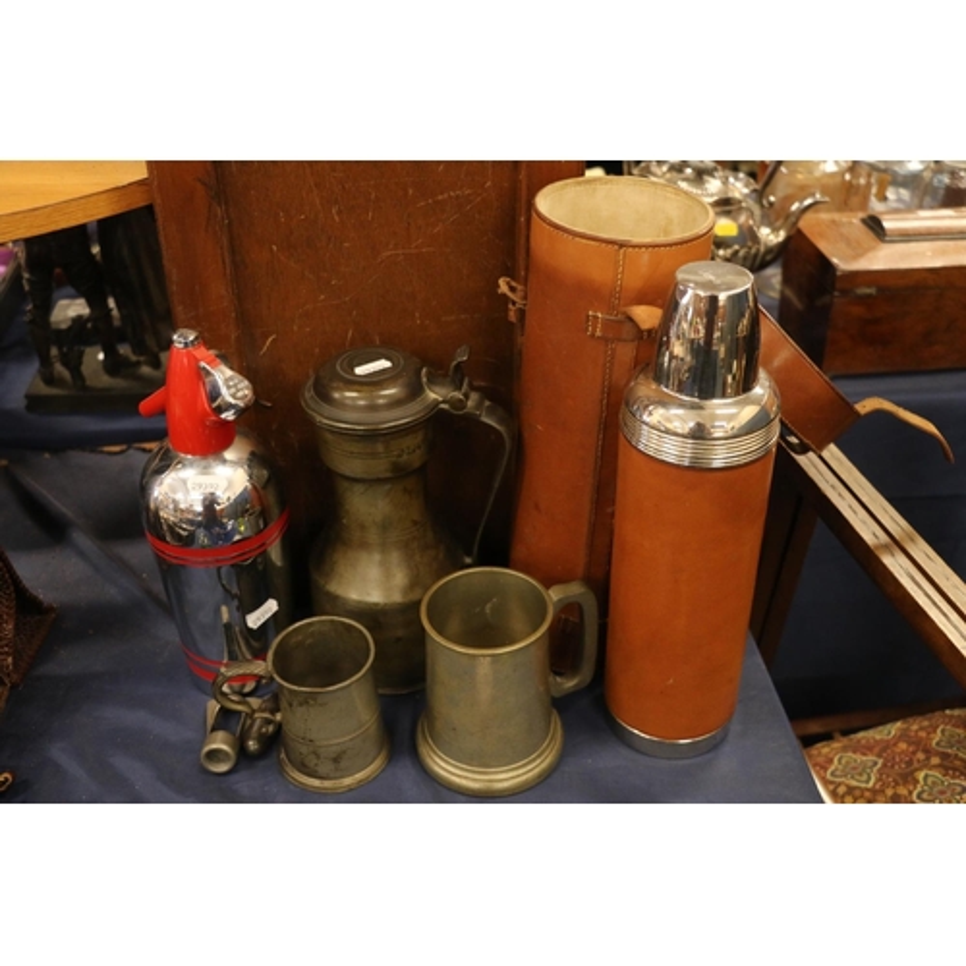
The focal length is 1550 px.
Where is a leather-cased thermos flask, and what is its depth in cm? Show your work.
Position in the image: (690, 516)
Edges: (663, 756), (717, 261)
Size in pixels = √((717 − 663)² + (756 − 261)²) = 498 px
Physical size ≈ 33.6 cm
Depth = focal length × physical size ÷ size in pixels = 1550 × 33.6 ÷ 498 = 104.6 cm
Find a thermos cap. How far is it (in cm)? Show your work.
Position in the image: (706, 375)
Edges: (694, 466), (719, 261)
Size in pixels = √((719 − 694)² + (466 − 261)²) = 207 px
Physical size ≈ 13.4 cm
Depth = focal length × physical size ÷ size in pixels = 1550 × 13.4 ÷ 207 = 100.3 cm
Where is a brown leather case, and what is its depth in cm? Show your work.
Position in the image: (588, 356)
Edges: (545, 580), (623, 178)
Size in pixels = √((623 − 545)² + (580 − 178)²) = 409 px
Physical size ≈ 29.0 cm
Depth = focal length × physical size ÷ size in pixels = 1550 × 29.0 ÷ 409 = 109.9 cm
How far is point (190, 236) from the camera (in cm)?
112.0
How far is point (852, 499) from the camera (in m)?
1.260
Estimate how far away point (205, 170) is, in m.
1.095
